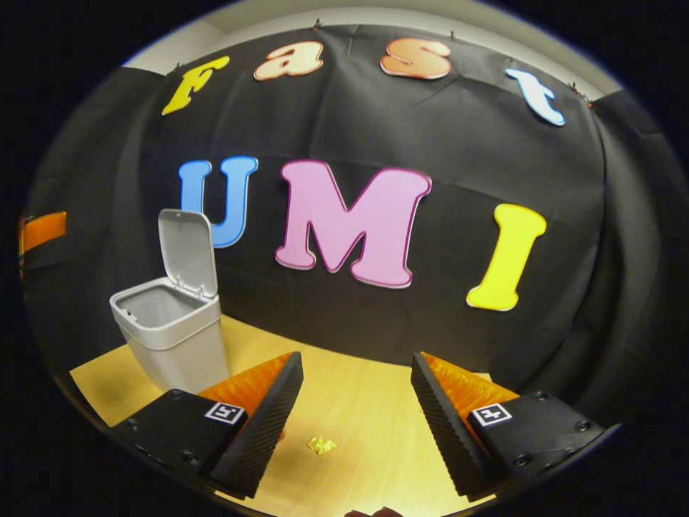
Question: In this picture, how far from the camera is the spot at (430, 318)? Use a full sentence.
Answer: The spot at (430, 318) sits 51.7 cm from the camera.

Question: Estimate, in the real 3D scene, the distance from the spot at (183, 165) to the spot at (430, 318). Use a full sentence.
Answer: Between the spot at (183, 165) and the spot at (430, 318), the distance is 77.8 cm.

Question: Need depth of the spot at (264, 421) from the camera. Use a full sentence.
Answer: The range from the camera to the spot at (264, 421) is 6.7 cm.

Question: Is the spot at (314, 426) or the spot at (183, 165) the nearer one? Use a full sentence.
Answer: Weighing the spot at (314, 426) against the spot at (183, 165) for camera distance, the nearer is the spot at (314, 426).

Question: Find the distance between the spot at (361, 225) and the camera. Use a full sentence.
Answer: From the look of it, the spot at (361, 225) is 47.9 cm from the camera.

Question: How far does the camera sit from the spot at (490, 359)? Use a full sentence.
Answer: From the look of it, the spot at (490, 359) is 51.8 cm from the camera.

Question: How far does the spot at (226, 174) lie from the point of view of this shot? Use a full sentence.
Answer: The distance from the camera to the spot at (226, 174) comes out to 49.7 cm.

